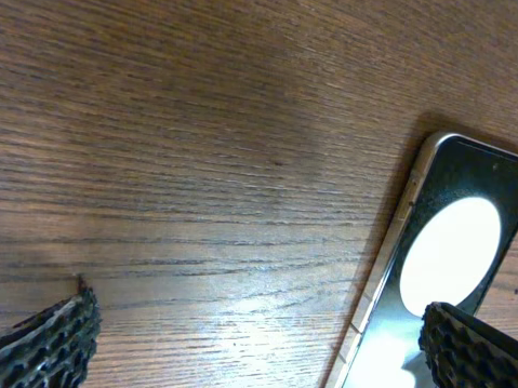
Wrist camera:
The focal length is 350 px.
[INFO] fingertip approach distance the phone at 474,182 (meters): 0.051
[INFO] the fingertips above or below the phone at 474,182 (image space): below
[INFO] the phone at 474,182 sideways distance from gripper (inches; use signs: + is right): 3.1
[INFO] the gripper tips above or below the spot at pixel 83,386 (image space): above
